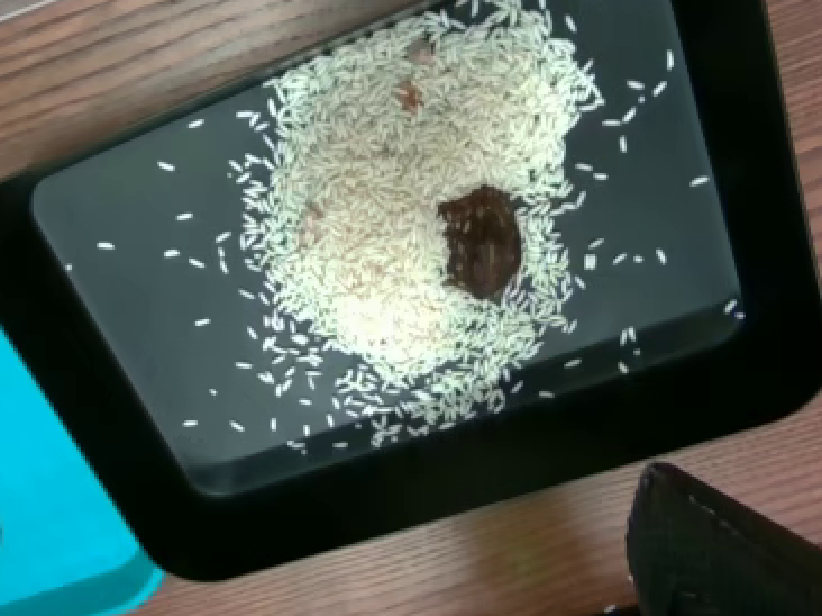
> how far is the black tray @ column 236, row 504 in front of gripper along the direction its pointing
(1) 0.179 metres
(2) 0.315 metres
(1)
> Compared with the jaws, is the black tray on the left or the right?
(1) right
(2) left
(2)
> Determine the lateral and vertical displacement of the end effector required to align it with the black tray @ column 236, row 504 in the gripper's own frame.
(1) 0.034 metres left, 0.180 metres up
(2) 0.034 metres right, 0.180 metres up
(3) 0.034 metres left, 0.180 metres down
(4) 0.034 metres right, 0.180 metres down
(3)
